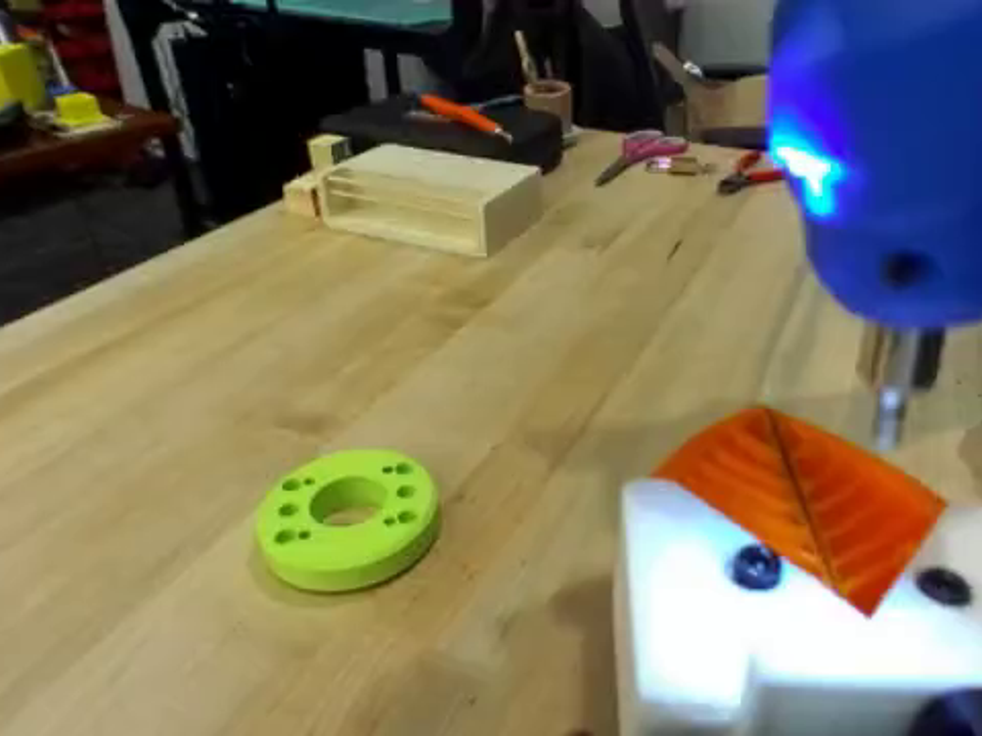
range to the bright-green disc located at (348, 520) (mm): 390
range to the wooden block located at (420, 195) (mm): 684
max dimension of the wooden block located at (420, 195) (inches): 8.5
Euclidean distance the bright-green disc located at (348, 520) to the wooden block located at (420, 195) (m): 0.382
